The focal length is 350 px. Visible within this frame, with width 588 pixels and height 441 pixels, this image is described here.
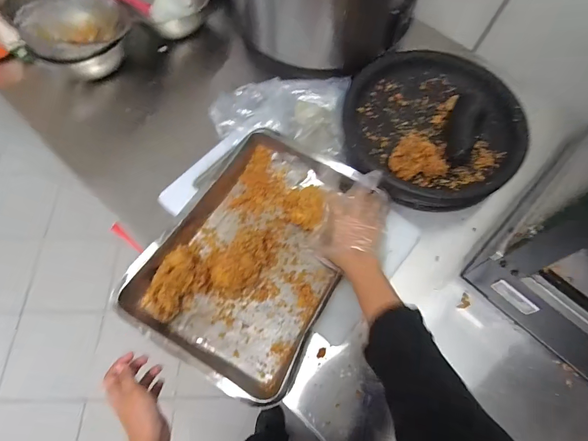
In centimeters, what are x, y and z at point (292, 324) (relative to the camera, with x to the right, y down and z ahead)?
(-0.1, 15.8, 52.0)

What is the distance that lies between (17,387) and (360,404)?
137.5cm

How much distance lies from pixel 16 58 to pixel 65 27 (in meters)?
0.166

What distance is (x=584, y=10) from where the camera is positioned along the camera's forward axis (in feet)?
2.010

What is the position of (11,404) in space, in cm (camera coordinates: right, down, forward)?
(-98.4, 64.6, 125.4)

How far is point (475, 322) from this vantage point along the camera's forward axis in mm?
655

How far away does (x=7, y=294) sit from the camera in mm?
1582

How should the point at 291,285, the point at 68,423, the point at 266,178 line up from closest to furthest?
1. the point at 291,285
2. the point at 266,178
3. the point at 68,423

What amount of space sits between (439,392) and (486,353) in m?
0.389

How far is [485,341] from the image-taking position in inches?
24.99

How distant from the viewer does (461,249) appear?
77.8cm

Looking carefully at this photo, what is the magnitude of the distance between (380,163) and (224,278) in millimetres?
332

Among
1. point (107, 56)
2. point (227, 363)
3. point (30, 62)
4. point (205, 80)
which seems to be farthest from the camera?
point (205, 80)

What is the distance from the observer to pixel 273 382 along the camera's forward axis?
480 mm

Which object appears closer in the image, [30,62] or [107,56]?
[107,56]

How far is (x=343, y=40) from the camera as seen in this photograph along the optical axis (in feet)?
2.259

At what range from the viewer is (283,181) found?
62.5 cm

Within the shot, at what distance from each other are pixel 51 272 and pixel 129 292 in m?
1.127

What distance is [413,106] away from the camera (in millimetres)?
679

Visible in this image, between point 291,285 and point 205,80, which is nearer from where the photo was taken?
point 291,285

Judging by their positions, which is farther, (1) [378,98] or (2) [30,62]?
(2) [30,62]

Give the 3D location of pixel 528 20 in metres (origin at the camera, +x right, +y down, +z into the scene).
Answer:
(0.493, -0.418, 0.716)

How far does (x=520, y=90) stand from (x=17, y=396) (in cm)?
180.1
